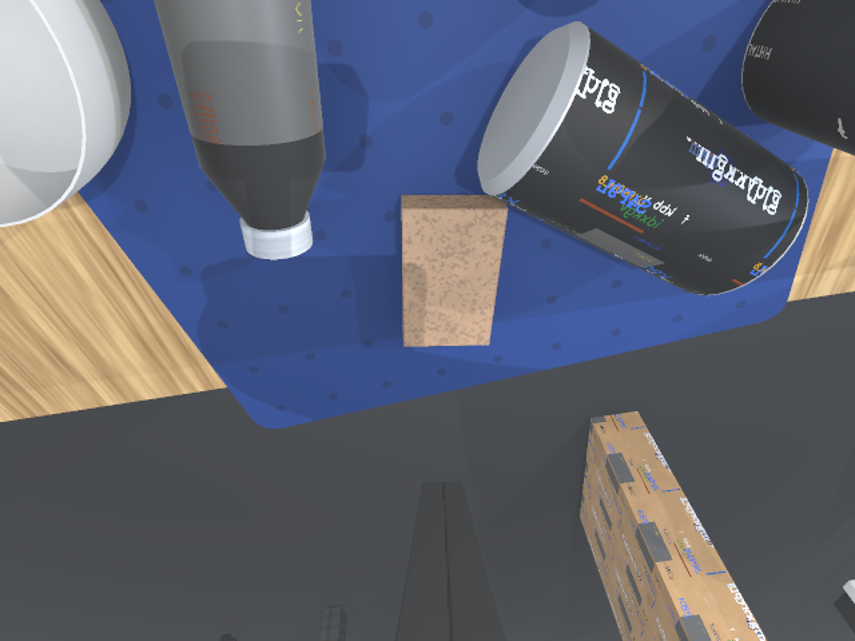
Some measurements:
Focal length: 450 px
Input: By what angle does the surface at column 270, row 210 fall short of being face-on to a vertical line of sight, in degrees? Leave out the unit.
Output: 28
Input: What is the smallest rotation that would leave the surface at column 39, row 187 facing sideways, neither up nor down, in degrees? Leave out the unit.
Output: 10
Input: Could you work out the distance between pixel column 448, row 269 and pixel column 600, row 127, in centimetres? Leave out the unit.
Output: 10.1
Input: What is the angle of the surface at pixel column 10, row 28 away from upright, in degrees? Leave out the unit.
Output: 90
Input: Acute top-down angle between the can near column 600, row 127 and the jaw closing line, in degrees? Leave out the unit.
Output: 27
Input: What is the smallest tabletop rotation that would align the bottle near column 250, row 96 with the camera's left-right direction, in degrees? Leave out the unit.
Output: 88
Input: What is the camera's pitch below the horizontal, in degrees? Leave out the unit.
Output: 53
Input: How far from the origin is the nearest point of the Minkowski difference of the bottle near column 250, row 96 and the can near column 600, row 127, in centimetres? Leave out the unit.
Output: 6.4
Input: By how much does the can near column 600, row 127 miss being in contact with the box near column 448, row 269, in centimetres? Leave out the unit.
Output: 1.0
